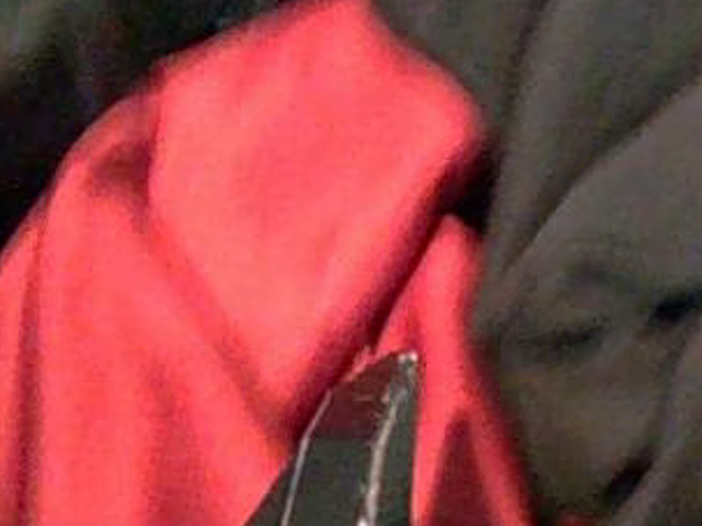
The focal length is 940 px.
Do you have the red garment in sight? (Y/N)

Y.

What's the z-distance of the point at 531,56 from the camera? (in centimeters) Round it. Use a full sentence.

The point at 531,56 has a depth from the camera of 15 centimeters.

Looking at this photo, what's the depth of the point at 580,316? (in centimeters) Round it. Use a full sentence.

Measured from the camera, the point at 580,316 is 13 centimeters away.

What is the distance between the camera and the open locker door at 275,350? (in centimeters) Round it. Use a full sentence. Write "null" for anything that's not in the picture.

null

